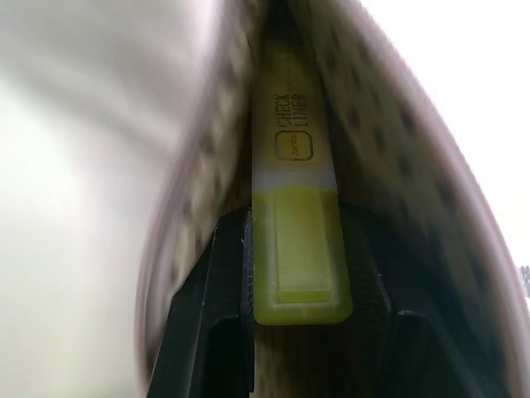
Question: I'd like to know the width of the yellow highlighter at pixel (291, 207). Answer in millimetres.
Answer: 22 millimetres.

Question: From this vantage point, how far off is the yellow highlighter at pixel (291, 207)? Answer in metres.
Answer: 0.083 metres.

